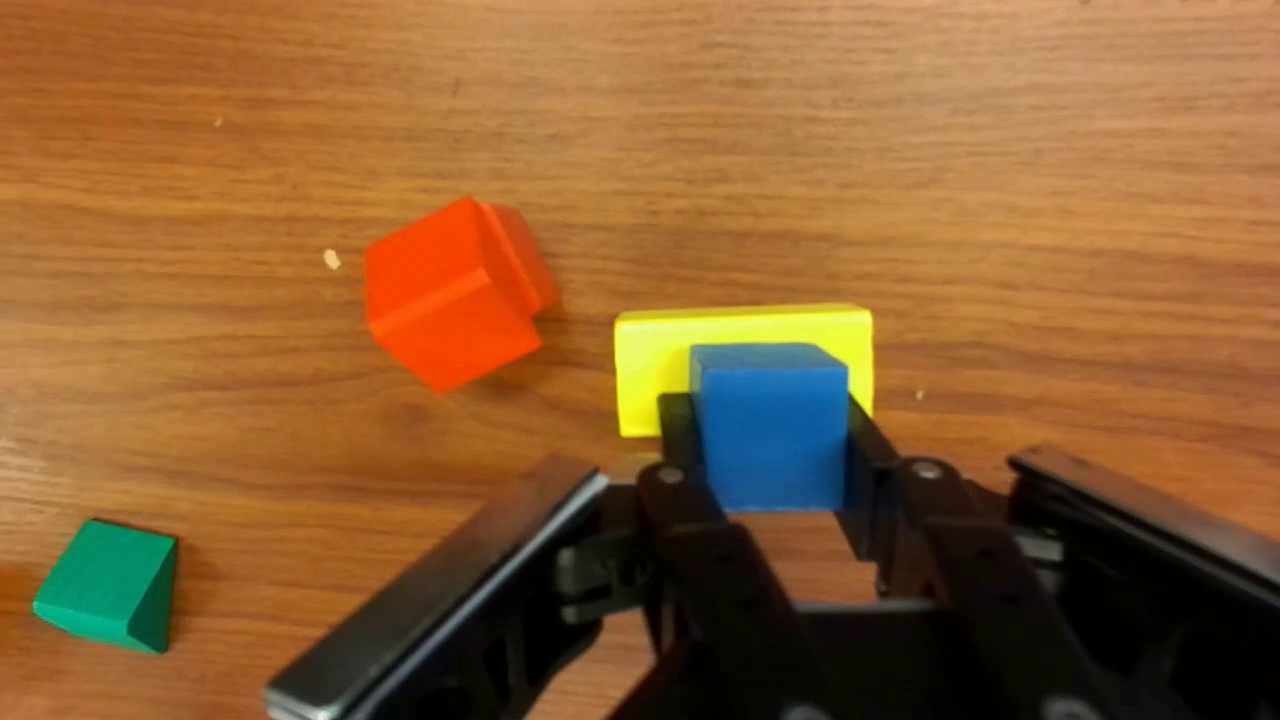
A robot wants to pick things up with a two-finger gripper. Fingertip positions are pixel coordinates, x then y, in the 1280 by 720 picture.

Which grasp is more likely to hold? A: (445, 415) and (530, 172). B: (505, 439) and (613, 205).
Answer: A

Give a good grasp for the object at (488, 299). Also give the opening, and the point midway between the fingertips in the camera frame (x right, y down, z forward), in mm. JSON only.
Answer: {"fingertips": [[356, 311], [595, 271]], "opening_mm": 62, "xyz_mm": [-42, -18, 183]}

